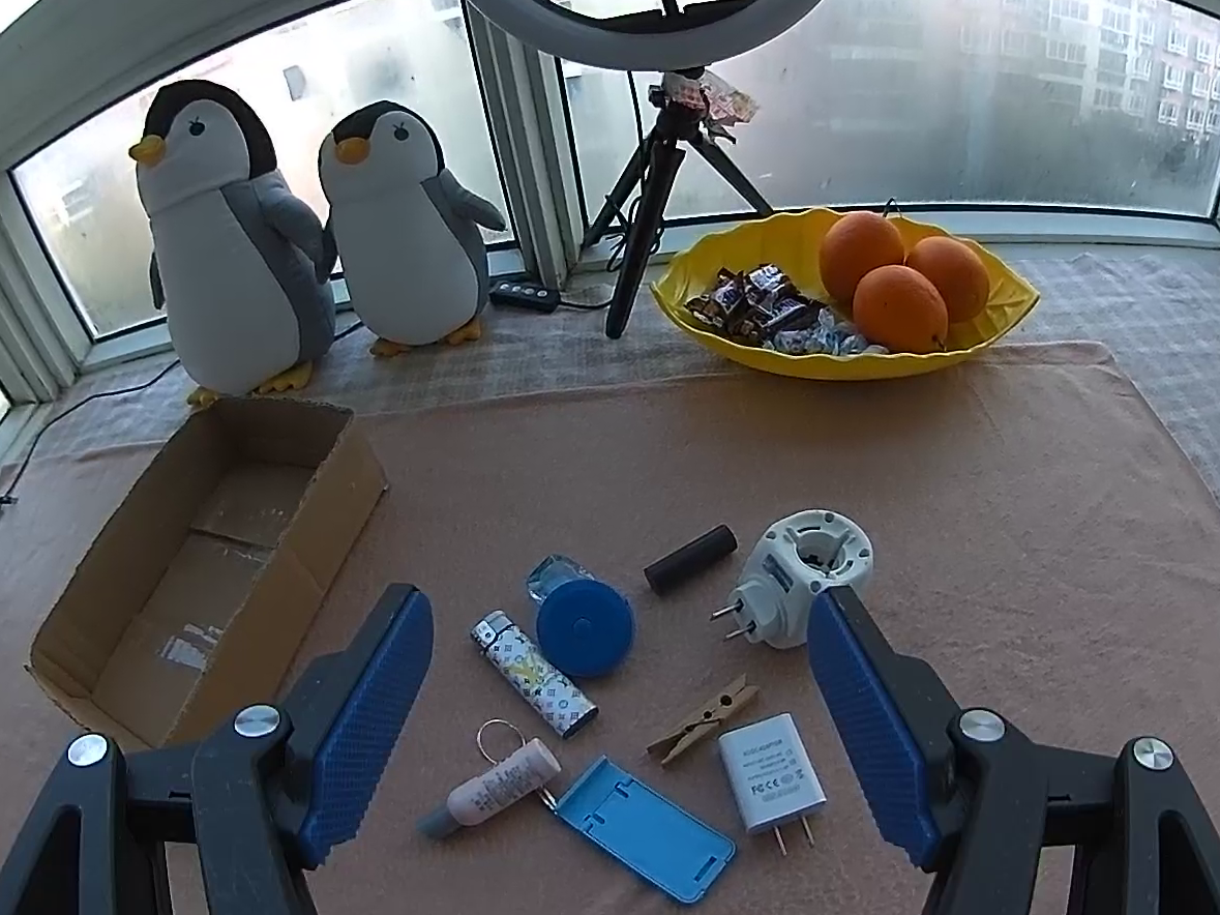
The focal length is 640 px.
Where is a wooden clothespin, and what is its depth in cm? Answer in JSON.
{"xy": [709, 718], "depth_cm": 27.4}
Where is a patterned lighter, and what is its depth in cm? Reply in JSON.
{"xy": [542, 685], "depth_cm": 29.8}
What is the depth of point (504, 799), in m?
0.251
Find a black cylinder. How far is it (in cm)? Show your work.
Pixel: (715, 545)
Edges: (650, 583), (733, 535)
Size in pixels = sqrt((733 - 650)^2 + (583 - 535)^2) = 96 px
Real size: about 5.3 cm
Distance = focal length * real size / size in pixels = 640 * 5.3 / 96 = 35.3 cm
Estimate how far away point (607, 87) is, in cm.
51.6
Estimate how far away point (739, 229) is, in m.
0.528
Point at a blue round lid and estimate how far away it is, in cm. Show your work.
Pixel: (583, 624)
Edges: (547, 597), (623, 658)
Size in pixels = sqrt((623 - 547)^2 + (658 - 597)^2) = 97 px
Real size: about 4.9 cm
Distance = focal length * real size / size in pixels = 640 * 4.9 / 97 = 32.3 cm
